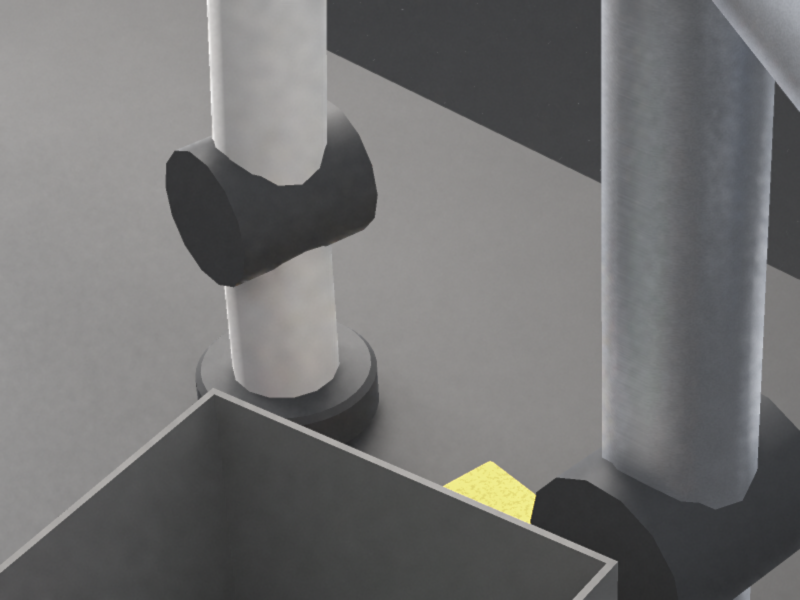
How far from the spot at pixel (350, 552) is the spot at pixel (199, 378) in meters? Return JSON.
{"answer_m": 0.34}
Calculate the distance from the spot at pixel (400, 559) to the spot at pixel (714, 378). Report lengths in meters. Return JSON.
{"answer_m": 0.20}
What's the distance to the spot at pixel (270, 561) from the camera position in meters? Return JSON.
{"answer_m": 1.45}
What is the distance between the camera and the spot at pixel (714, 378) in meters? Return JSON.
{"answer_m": 1.30}
